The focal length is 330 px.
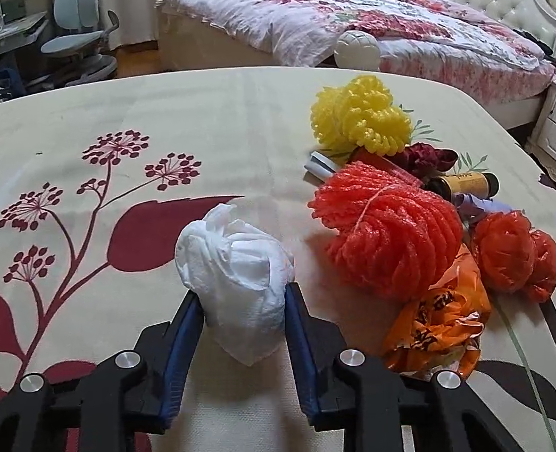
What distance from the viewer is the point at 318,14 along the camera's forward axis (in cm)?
62.7

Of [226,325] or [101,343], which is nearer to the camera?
[226,325]

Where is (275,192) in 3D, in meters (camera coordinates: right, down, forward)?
(-0.001, -0.021, 0.211)

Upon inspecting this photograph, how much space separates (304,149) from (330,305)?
13.3cm

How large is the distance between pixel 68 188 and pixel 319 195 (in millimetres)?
179

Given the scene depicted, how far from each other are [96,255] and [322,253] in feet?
0.418

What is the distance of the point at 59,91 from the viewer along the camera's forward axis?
33.0 cm

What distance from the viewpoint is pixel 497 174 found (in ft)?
0.845

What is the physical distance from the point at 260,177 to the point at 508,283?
0.558ft

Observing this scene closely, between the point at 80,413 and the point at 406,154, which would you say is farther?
the point at 406,154

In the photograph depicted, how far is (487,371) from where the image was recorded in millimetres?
132

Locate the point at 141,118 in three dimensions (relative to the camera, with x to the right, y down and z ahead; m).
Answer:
(-0.126, -0.101, 0.275)

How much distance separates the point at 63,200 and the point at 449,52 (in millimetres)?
965

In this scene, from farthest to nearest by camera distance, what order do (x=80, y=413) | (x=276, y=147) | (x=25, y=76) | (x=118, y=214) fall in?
(x=25, y=76)
(x=276, y=147)
(x=118, y=214)
(x=80, y=413)

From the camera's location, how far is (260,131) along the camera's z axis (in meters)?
0.263

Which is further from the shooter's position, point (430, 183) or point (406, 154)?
point (406, 154)

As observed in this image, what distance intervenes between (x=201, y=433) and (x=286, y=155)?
0.191 m

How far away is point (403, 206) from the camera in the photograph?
124 millimetres

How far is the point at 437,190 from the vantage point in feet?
0.641

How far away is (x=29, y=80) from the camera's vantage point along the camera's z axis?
6.180ft

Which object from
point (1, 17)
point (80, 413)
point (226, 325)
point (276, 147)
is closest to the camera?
point (80, 413)

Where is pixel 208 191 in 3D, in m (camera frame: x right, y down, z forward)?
(-0.045, -0.022, 0.207)

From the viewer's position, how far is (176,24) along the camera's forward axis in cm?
140.1
